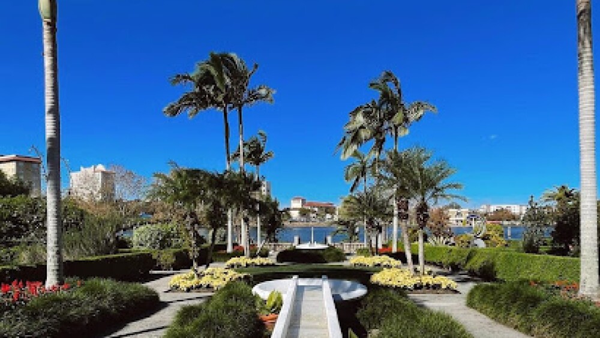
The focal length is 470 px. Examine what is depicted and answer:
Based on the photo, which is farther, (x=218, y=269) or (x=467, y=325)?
(x=218, y=269)

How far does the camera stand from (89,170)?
67.2 meters

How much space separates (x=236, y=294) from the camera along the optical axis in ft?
32.2

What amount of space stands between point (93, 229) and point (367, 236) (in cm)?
1773

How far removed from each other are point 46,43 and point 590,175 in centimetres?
1260

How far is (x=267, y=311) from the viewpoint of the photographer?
31.8 feet

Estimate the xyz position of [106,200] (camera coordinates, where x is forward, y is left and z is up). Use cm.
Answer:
(4650, 1924, -316)

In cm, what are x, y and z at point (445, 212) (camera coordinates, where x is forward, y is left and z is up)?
(4066, -1265, -381)

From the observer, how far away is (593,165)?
10258 millimetres

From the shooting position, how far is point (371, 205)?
89.2ft

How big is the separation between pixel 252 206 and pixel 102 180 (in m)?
33.0

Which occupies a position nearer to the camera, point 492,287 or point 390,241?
point 492,287

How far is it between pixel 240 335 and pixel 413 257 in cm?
2180

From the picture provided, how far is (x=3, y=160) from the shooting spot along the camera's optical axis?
7450cm

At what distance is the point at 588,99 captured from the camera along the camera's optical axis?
1031 centimetres

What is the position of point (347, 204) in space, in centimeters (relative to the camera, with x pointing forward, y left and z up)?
(3669, -374, -278)

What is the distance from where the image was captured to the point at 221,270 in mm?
16062

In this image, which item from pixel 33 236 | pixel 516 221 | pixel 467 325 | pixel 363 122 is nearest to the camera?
pixel 467 325

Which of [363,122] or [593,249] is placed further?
[363,122]

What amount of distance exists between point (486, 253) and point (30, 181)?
198 feet

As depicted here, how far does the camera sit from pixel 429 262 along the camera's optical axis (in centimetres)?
2755

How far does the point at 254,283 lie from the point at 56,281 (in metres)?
6.91

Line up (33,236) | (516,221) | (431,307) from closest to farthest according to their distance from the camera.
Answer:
(431,307) → (33,236) → (516,221)
